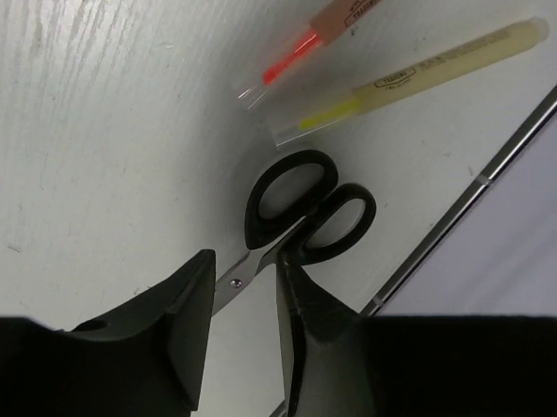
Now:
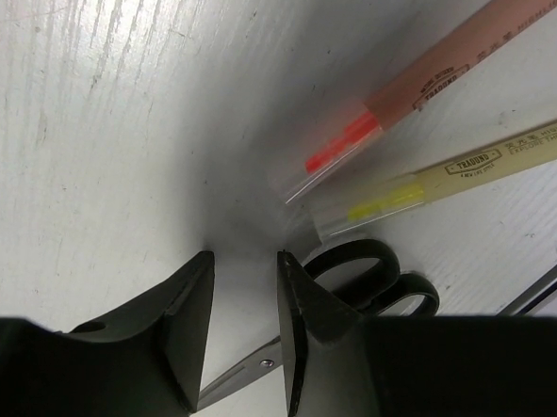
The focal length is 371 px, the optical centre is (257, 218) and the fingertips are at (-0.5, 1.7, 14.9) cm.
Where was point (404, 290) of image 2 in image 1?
[346, 195]
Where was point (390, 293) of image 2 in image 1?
[334, 198]
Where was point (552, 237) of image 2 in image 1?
[464, 158]
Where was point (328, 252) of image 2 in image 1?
[282, 160]
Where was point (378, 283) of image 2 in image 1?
[322, 189]
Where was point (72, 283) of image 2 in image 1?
[54, 197]
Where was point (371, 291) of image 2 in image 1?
[318, 196]
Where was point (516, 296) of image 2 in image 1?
[439, 216]
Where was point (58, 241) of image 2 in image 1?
[44, 153]
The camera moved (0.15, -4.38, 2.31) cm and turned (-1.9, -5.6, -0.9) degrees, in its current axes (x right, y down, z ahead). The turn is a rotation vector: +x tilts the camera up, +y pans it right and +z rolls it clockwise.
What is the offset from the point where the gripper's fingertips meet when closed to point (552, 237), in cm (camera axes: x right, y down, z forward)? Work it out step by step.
In image 1: (464, 158)
Lens distortion: small
Without the rotation = (464, 158) rotated by (1.9, 5.6, 0.9) degrees = (517, 145)
Parallax in y = 145 - 237 = -92 px
Pixels from centre = 145 - 218 = -73 px
Depth = (focal length · move down - pixels from centre · move ahead) / parallax = (371 · (-4.38) - (-73) · 2.31) / (-92) = (-1624.98 - (-168.63)) / (-92) = -1456.35 / (-92) = 15.8 cm
Right of the camera ≈ 12.8 cm
Down from the camera ≈ 0.8 cm
Offset = (right, down, depth) - fingertips = (12.8, 0.8, 15.8) - (-0.5, 1.7, 14.9) = (13.3, -0.9, 0.9) cm
Between the fingers? no
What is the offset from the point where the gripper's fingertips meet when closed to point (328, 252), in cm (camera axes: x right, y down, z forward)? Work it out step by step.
In image 1: (282, 160)
Lens distortion: small
Without the rotation = (282, 160) rotated by (1.9, 5.6, 0.9) degrees = (320, 147)
Parallax in y = 147 - 252 = -105 px
Pixels from centre = 147 - 218 = -71 px
Depth = (focal length · move down - pixels from centre · move ahead) / parallax = (371 · (-4.38) - (-71) · 2.31) / (-105) = (-1624.98 - (-164.01)) / (-105) = -1460.97 / (-105) = 13.9 cm
Right of the camera = (x - centre x) · depth / focal length = (328 - 257) · 13.9 / 371 = 2.7 cm
Down from the camera = (y - centre y) · depth / focal length = (252 - 218) · 13.9 / 371 = 1.3 cm
Offset = (right, down, depth) - fingertips = (2.7, 1.3, 13.9) - (-0.5, 1.7, 14.9) = (3.2, -0.4, -1.0) cm
Between the fingers? maybe
